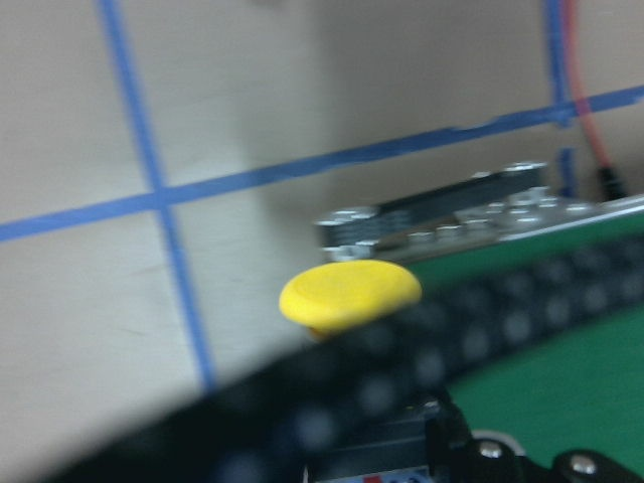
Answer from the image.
- Depth reading at the spot at x=161, y=273 in centimeters?
- approx. 28.0 cm
- Measure how much further back the spot at x=505, y=125 is relative to the spot at x=616, y=366. Use centimeters.
- approx. 4.1 cm
- What is the depth value of the spot at x=128, y=71 in centimeters?
- approx. 25.5 cm
- Is the spot at x=424, y=425 nearer to the camera than the spot at x=130, y=57, or the other way round?
- the spot at x=424, y=425
- How far from the camera would you say the spot at x=18, y=192 is in centimeters?
- approx. 26.3 cm
